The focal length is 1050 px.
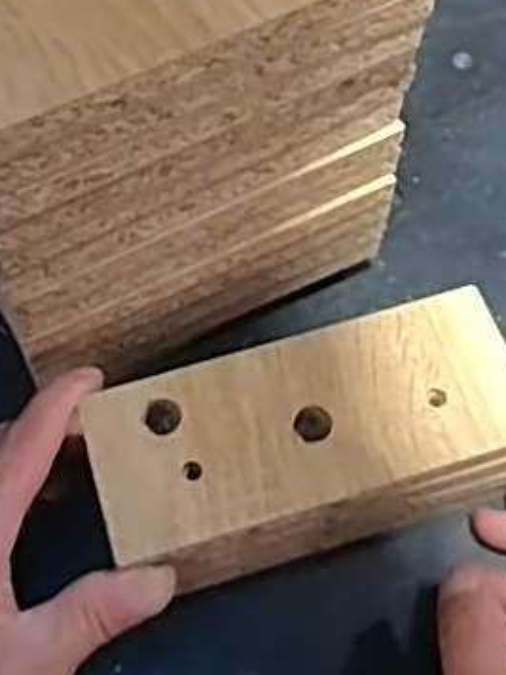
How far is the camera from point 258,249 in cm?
42.5

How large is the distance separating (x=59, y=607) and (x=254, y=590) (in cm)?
8.9

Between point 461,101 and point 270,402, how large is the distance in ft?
0.76

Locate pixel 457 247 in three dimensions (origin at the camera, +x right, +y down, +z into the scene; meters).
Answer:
(0.098, -0.044, 0.508)

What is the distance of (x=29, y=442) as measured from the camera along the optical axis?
385mm

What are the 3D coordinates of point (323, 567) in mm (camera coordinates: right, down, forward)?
(28, 91, 438)

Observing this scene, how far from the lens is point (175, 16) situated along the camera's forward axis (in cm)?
30.6

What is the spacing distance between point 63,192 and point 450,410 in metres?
0.17

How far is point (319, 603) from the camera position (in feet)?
1.42

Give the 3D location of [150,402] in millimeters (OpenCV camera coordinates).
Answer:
(-39, 24, 402)

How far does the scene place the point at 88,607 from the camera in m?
0.38

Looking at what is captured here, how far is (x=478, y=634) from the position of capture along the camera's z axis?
37.3 cm

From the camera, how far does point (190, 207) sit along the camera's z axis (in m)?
0.38

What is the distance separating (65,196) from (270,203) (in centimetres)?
9.9

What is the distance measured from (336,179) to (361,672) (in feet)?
0.62

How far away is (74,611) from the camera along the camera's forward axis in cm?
37.5

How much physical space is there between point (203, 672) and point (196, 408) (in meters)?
0.10

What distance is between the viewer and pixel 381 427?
1.311 ft
